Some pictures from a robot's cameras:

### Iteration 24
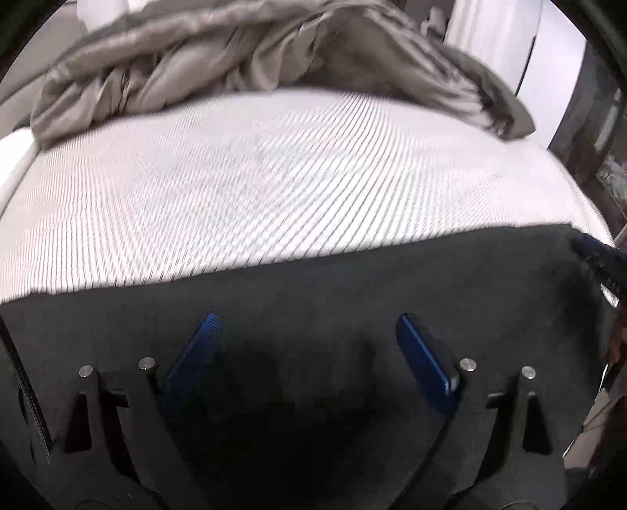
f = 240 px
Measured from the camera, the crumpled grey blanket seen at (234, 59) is 0.302 m away.
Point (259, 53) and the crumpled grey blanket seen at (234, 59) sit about 0.045 m from each other.

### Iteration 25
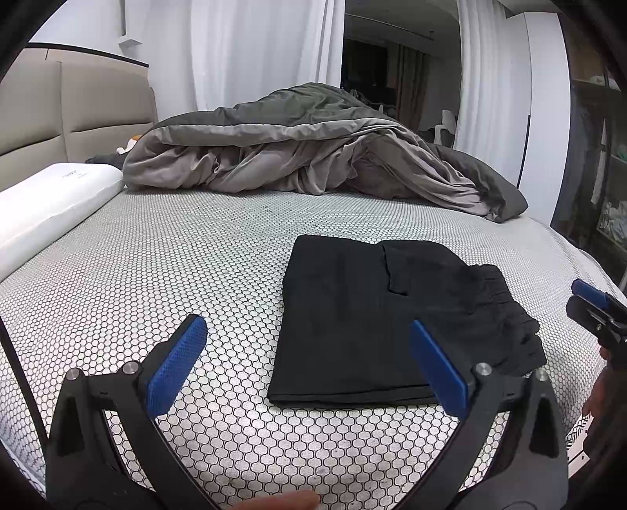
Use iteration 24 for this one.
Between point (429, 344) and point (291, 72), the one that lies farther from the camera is point (291, 72).
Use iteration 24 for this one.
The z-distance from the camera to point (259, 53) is 0.305 m.
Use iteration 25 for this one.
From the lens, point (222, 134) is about 0.551 m away.
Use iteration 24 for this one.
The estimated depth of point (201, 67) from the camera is 0.295 m.
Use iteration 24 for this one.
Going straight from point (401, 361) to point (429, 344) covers 0.043 m.
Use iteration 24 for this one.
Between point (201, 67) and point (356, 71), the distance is 0.299 m.
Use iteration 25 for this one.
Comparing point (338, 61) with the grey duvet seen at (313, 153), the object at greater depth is point (338, 61).
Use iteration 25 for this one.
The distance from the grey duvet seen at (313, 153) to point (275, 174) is 0.121 m.
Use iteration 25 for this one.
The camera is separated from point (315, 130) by 0.585 m.
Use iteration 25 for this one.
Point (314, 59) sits 1.397 m from the camera.
